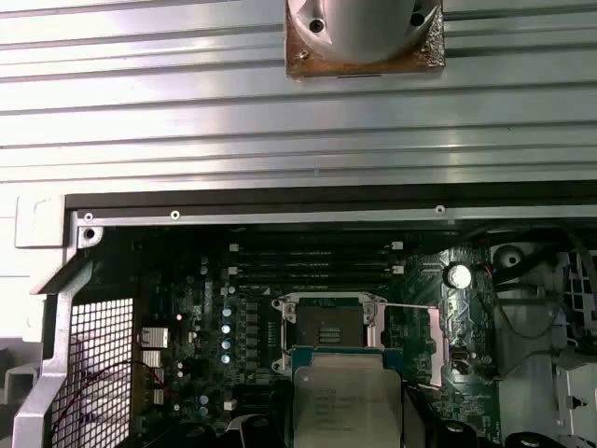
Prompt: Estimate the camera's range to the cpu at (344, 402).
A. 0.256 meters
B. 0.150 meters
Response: B. 0.150 meters

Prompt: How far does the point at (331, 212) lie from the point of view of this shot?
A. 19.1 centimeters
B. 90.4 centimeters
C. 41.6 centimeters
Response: A. 19.1 centimeters

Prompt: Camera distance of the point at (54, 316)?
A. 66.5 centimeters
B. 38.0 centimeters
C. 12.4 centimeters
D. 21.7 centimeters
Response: D. 21.7 centimeters

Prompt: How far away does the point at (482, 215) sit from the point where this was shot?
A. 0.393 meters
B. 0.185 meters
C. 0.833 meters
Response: B. 0.185 meters

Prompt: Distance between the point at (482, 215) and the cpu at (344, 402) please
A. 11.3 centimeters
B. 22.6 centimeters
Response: A. 11.3 centimeters

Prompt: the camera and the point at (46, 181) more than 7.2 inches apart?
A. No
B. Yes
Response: B. Yes

